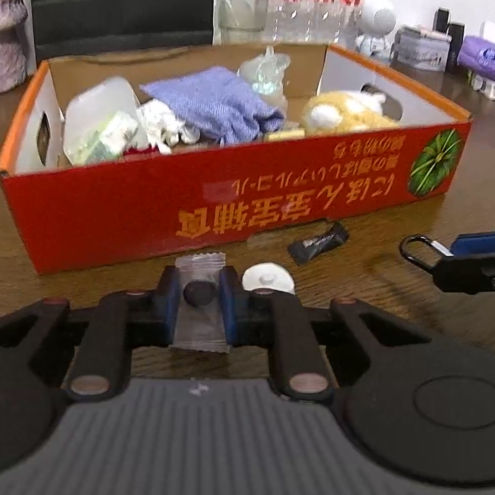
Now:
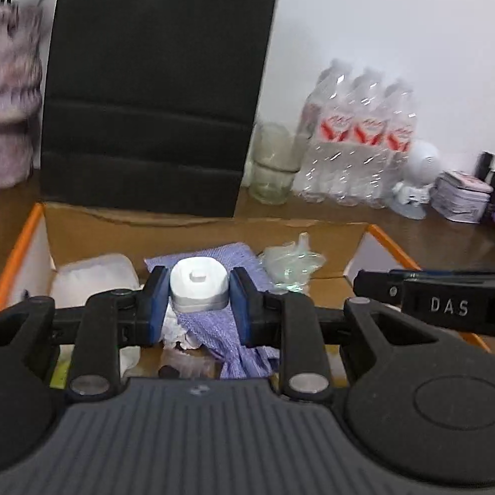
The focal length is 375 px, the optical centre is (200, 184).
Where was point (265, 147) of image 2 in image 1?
[229, 15]
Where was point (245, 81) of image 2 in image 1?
out of view
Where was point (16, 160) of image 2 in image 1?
[12, 65]
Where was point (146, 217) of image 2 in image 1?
[135, 54]
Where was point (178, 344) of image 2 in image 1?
[179, 137]
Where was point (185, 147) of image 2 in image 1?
[159, 16]
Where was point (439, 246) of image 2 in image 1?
hidden
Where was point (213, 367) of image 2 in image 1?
[213, 149]
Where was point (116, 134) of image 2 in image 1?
[98, 17]
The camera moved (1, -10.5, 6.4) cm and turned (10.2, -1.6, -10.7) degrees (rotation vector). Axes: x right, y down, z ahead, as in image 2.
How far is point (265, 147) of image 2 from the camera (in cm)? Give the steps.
Match in image 1: (229, 15)
Lens distortion: too large to triangulate
Depth by eye ≈ 55.5 cm
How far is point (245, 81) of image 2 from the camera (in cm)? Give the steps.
Match in image 1: out of view, so can't triangulate
Depth by eye ≈ 42.7 cm
